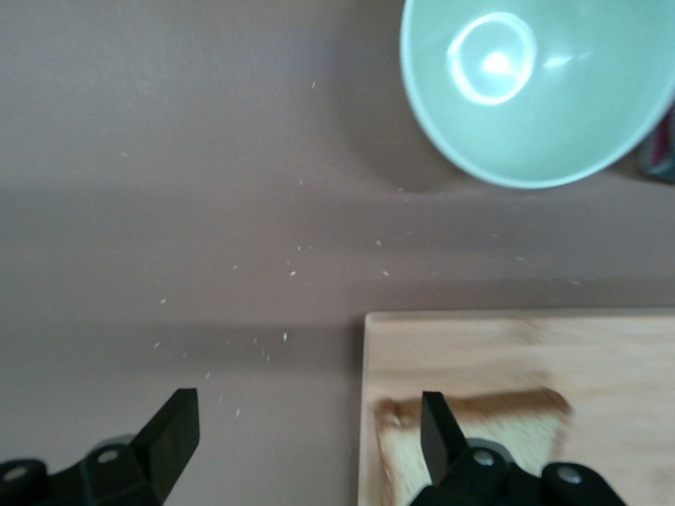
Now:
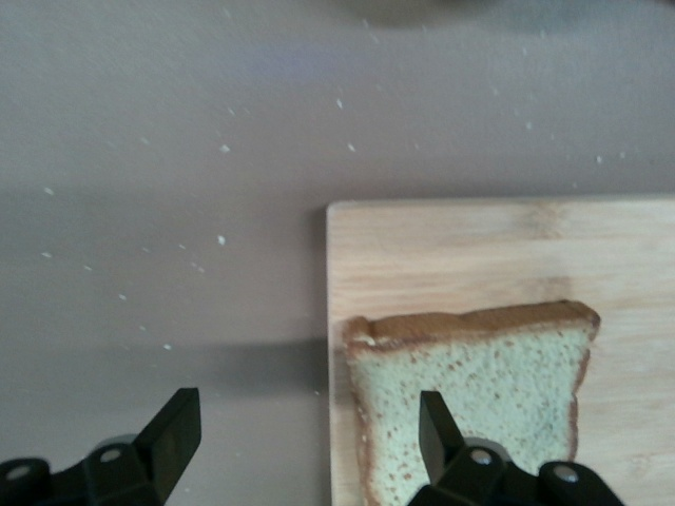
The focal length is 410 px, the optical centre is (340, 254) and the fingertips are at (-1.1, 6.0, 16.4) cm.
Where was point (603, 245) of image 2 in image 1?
[575, 349]
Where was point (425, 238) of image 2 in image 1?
[439, 342]
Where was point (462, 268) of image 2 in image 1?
[466, 364]
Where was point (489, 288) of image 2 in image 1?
[488, 379]
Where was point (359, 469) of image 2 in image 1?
out of view
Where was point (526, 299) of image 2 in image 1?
[516, 387]
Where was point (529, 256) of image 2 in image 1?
[518, 356]
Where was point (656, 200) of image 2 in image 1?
[616, 317]
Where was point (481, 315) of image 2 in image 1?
[480, 400]
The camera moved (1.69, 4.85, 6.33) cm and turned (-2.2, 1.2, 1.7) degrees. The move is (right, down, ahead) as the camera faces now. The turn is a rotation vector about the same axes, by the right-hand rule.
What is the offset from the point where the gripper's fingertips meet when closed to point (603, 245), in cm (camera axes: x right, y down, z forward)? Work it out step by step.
In image 1: (575, 349)
Lens distortion: small
Without the rotation = (575, 349) rotated by (2.2, -1.2, -1.7) degrees = (564, 325)
Disparity in y = 325 - 245 = 80 px
Pixels from centre = 325 - 254 = 71 px
Depth = (focal length * move down - pixels from centre * move ahead) / disparity = (410 * 4.85 - 71 * 6.33) / 80 = (1988.5 - 449.43) / 80 = 1539.07 / 80 = 19.2 cm
Right of the camera ~ 12.5 cm
Down from the camera ~ -0.5 cm
From the fingertips = (right, down, depth) - fingertips = (12.5, -0.5, 19.2) - (-1.1, 6.0, 16.4) = (13.6, -6.5, 2.8) cm
Is that point where the fingertips would close? no
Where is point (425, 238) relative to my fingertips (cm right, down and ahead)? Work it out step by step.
In image 1: (439, 342)
Lens distortion: small
Without the rotation = (439, 342) rotated by (2.2, -1.2, -1.7) degrees = (432, 322)
Disparity in y = 322 - 238 = 84 px
Pixels from centre = 322 - 254 = 68 px
Depth = (focal length * move down - pixels from centre * move ahead) / disparity = (410 * 4.85 - 68 * 6.33) / 84 = (1988.5 - 430.44) / 84 = 1558.06 / 84 = 18.5 cm
Right of the camera = (x - centre x) * depth / focal length = (425 - 340) * 18.5 / 410 = 3.8 cm
Down from the camera = (y - centre y) * depth / focal length = (238 - 254) * 18.5 / 410 = -0.7 cm
From the fingertips = (right, down, depth) - fingertips = (3.8, -0.7, 18.5) - (-1.1, 6.0, 16.4) = (4.9, -6.7, 2.1) cm
Is that point where the fingertips would close? no
